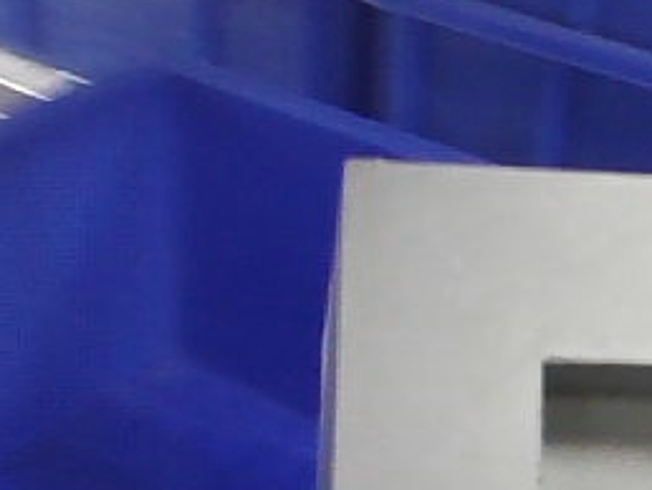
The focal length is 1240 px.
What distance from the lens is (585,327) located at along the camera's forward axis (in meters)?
0.12

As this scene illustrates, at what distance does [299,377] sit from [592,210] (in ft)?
1.71

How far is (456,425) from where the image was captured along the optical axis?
12.0cm

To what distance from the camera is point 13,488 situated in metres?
0.61

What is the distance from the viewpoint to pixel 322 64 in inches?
29.48

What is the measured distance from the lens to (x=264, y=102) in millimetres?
600

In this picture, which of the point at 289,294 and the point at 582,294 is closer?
the point at 582,294

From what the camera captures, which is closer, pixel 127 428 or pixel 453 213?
pixel 453 213

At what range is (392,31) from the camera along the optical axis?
702 mm

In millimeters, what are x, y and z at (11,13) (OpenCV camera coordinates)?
(-222, -163, 921)

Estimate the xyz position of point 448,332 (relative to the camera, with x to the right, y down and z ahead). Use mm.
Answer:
(12, 9, 124)

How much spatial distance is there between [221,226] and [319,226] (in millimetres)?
62

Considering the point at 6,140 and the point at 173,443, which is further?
the point at 173,443

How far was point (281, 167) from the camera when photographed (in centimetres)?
60.4

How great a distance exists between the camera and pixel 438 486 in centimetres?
11.8

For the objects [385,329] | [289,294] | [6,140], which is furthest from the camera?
[289,294]

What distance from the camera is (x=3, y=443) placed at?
1.995 ft

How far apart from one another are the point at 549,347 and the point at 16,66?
852 millimetres

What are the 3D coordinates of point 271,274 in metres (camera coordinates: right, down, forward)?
(-0.028, 0.015, 0.631)

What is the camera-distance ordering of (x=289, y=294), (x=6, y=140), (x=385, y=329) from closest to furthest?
(x=385, y=329), (x=6, y=140), (x=289, y=294)

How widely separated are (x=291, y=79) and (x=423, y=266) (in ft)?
2.14

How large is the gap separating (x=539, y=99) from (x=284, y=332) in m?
0.18
